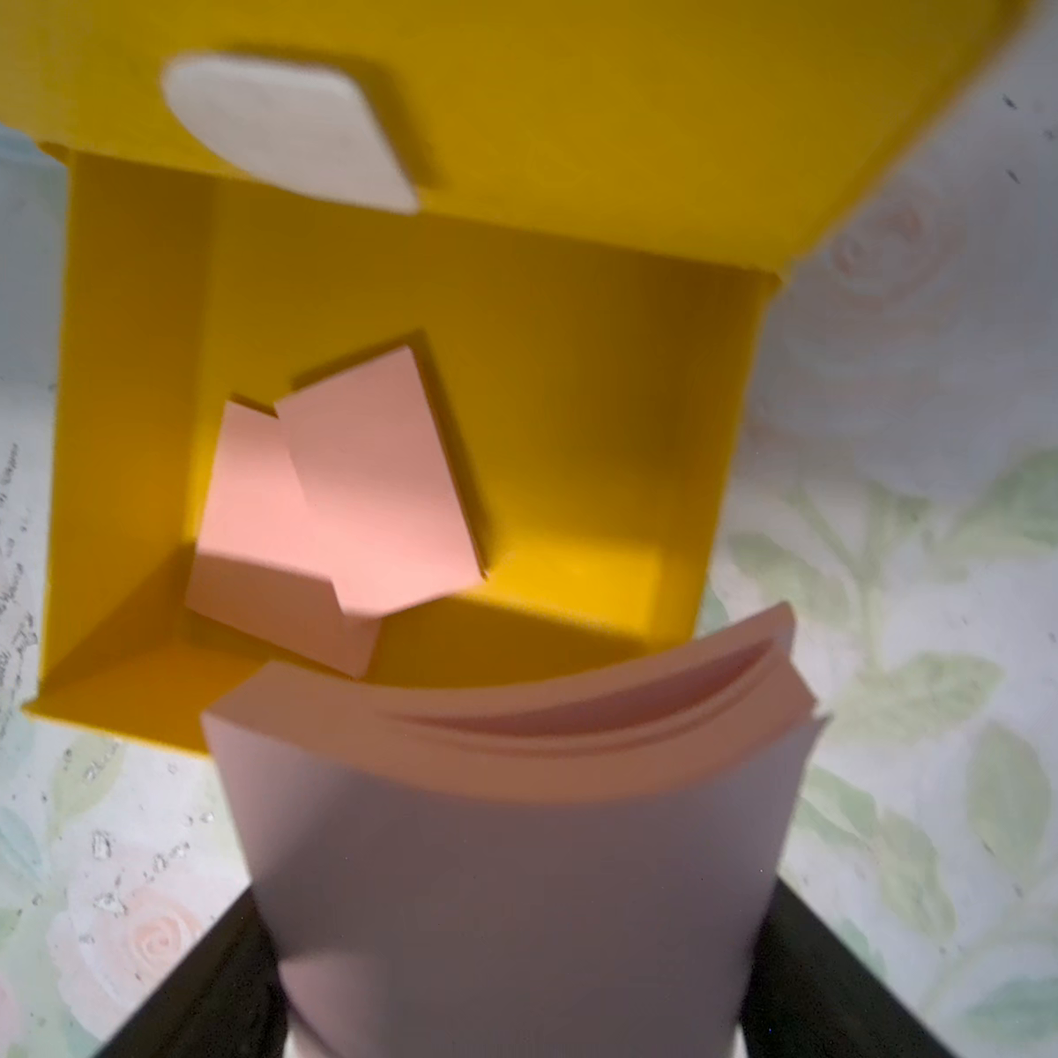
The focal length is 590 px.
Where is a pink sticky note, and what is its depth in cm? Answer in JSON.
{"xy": [361, 431], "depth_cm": 21.5}
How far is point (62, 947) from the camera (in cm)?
26.2
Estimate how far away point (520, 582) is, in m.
0.216
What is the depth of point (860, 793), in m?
0.206
